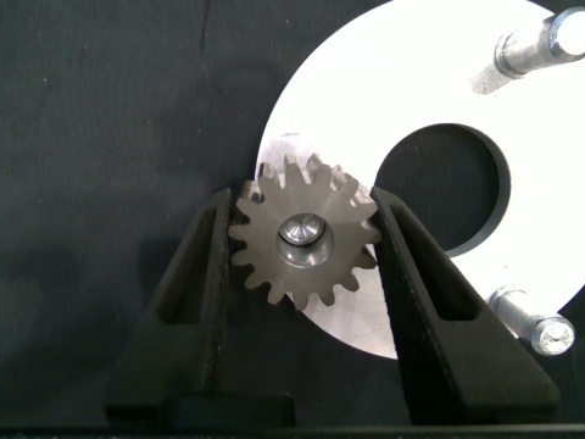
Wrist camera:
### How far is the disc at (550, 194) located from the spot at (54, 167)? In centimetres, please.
18.6 cm

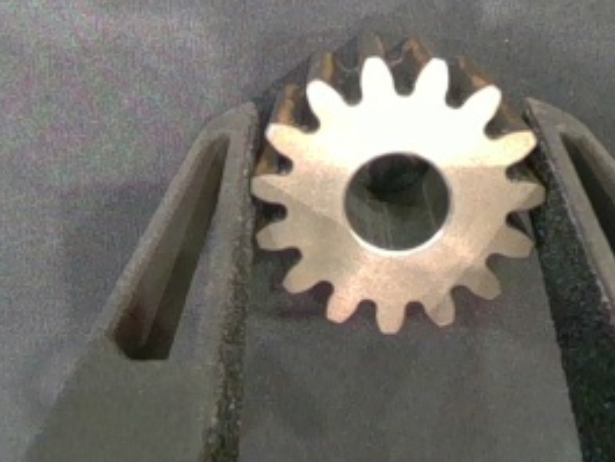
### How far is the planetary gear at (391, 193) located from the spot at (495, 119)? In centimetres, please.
2.2 cm

